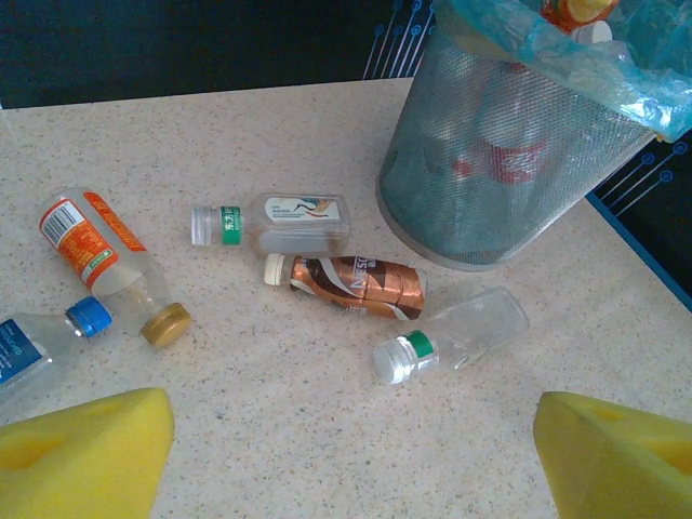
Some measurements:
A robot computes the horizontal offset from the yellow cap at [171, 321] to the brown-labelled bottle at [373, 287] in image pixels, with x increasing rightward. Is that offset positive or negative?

positive

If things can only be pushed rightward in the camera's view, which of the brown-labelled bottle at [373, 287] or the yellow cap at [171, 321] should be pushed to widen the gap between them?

the brown-labelled bottle

